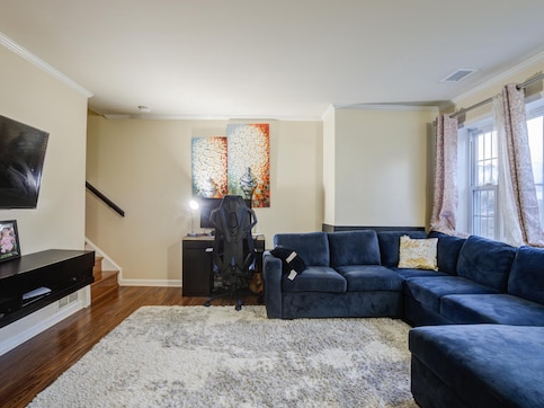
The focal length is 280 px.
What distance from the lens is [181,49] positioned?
7.73 ft

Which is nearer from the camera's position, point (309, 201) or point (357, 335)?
point (357, 335)

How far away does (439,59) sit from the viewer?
258 cm

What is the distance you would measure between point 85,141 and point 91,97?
2.18 feet

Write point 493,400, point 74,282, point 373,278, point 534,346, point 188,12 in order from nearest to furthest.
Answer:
point 493,400 → point 534,346 → point 188,12 → point 74,282 → point 373,278

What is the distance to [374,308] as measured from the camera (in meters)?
2.94

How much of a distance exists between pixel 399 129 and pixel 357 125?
1.92 ft

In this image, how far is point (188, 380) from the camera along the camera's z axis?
6.16 ft

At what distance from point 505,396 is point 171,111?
169 inches

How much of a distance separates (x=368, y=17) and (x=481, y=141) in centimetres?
247

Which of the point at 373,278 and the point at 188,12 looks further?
the point at 373,278

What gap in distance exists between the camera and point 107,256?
162 inches

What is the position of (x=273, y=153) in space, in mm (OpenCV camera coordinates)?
(13, -771, 4268)

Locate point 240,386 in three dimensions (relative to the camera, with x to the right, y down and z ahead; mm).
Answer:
(-210, 1198, 1818)

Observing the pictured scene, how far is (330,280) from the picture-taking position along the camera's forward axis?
290cm

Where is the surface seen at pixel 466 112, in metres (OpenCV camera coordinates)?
(2.33, -1.10, 3.36)

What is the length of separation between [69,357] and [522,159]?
4173 millimetres

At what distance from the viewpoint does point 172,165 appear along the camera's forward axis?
166 inches

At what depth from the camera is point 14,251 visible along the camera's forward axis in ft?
7.46

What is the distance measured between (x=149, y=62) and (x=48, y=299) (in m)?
2.20

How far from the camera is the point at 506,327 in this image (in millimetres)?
1670

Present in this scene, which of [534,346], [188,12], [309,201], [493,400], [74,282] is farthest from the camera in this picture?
[309,201]

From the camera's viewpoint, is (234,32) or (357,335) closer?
(234,32)
